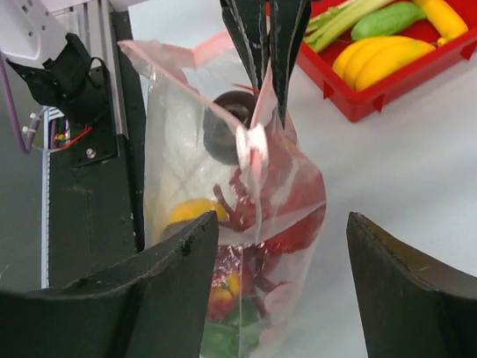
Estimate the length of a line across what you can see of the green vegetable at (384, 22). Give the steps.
Actual size ≈ 12.7 cm
Endpoints: (350, 36), (420, 8)
Apparent size = √((420 - 350)² + (36 - 8)²) = 75 px
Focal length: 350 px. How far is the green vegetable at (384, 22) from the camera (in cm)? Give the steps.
Distance = focal length × actual size / apparent size = 350 × 12.7 / 75 = 59.3 cm
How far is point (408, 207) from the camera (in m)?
0.444
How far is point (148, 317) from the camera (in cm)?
7.8
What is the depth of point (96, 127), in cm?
54.4
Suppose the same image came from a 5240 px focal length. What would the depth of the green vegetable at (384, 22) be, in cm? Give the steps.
Distance = focal length × actual size / apparent size = 5240 × 12.7 / 75 = 887.3 cm
